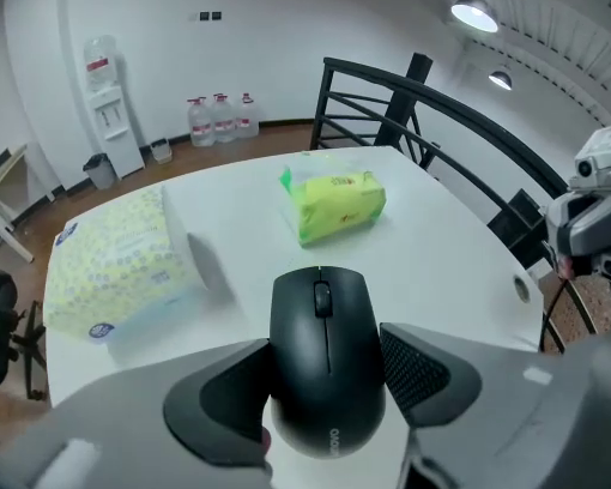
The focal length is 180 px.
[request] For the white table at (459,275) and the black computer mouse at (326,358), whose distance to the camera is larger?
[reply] the white table
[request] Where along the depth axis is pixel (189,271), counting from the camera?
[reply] approx. 13.9 cm
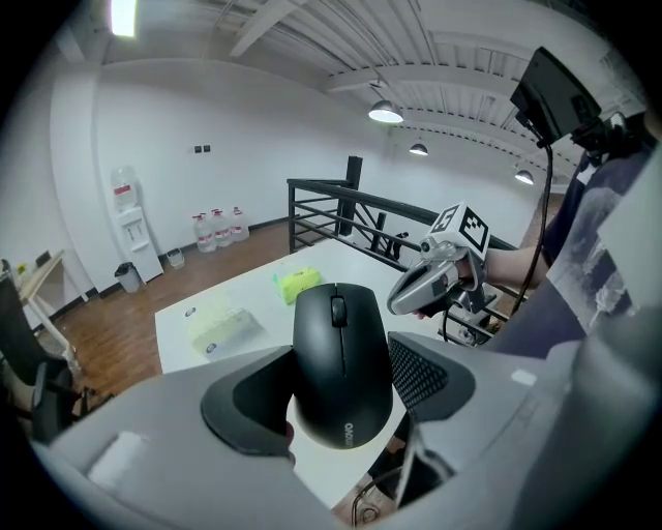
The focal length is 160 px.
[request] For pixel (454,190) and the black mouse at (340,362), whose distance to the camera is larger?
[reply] pixel (454,190)
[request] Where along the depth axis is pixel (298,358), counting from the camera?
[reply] approx. 9.5 cm
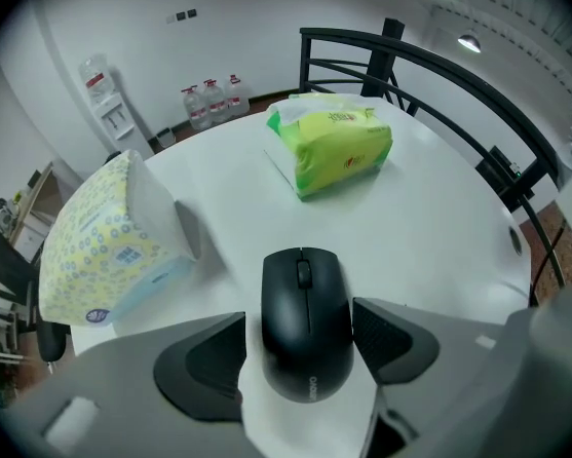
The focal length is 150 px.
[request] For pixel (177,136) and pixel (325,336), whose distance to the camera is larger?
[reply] pixel (177,136)
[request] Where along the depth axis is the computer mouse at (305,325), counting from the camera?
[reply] approx. 9.1 cm
